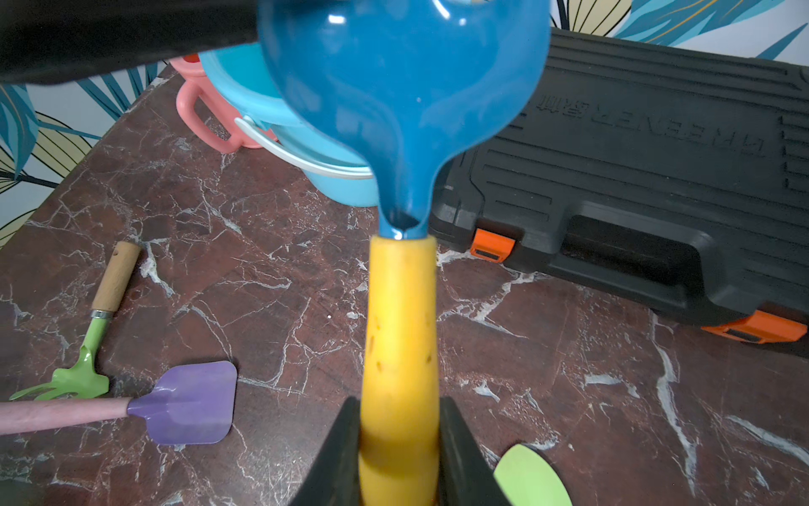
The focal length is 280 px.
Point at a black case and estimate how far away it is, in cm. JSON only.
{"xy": [641, 180], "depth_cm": 26.3}
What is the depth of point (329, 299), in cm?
33.0
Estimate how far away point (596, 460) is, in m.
0.26
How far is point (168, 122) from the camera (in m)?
0.45
